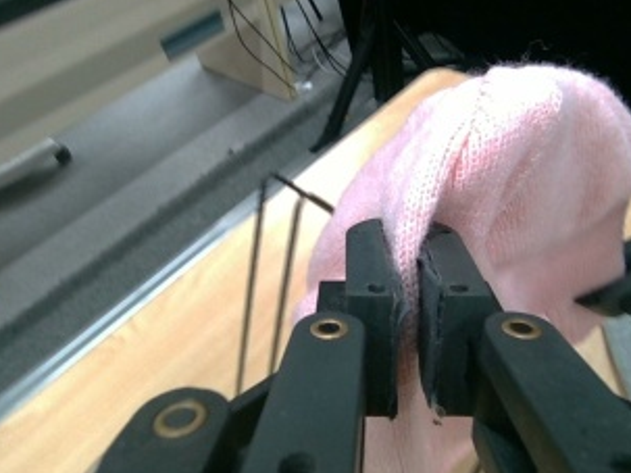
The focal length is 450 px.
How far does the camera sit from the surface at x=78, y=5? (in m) 1.10 m
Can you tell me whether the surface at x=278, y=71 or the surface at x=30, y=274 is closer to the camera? the surface at x=30, y=274
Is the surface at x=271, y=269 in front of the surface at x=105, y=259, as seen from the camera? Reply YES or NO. YES
